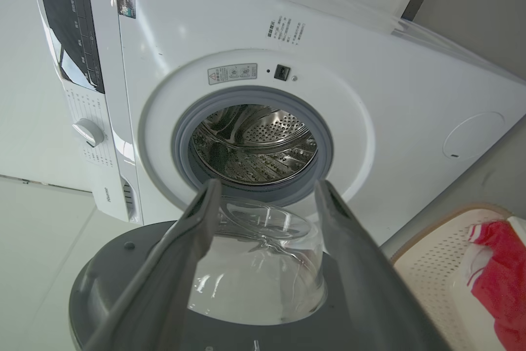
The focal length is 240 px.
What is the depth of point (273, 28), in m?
0.327
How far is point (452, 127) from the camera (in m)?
0.437
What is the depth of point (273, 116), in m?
0.861
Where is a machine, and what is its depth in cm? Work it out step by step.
Pixel: (271, 95)
Opposite edges: (70, 122), (516, 122)
Size in the image = 516 - 70 = 446 px
True size ≈ 84.0 cm
Distance from the camera = focal length · true size / size in the image = 240 · 84.0 / 446 = 45.2 cm
